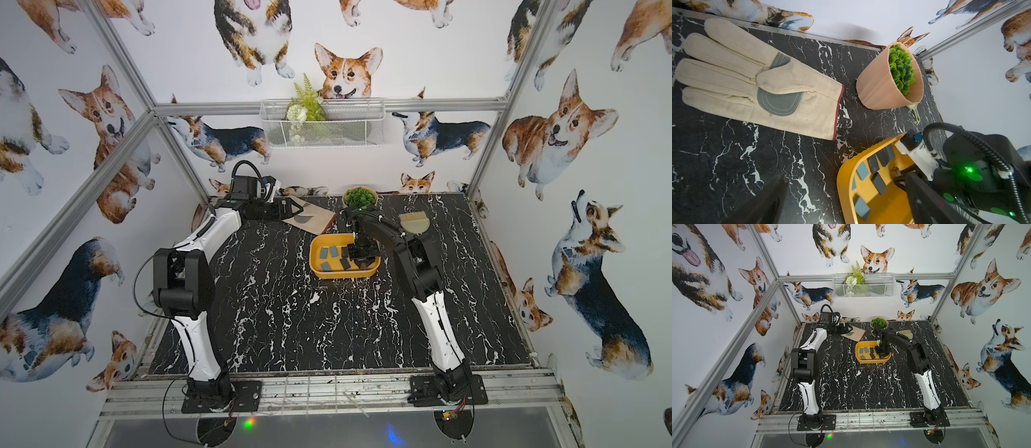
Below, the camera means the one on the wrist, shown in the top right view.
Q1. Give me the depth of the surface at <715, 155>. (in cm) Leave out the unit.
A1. 16.9

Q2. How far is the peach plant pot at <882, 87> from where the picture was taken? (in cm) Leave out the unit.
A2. 25.5

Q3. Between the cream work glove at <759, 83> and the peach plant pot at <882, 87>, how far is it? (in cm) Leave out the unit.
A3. 21.9

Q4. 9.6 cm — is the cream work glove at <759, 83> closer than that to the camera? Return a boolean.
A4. False

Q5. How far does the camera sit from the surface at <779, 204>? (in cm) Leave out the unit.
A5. 8.2

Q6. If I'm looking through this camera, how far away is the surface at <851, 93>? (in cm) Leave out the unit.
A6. 33.3

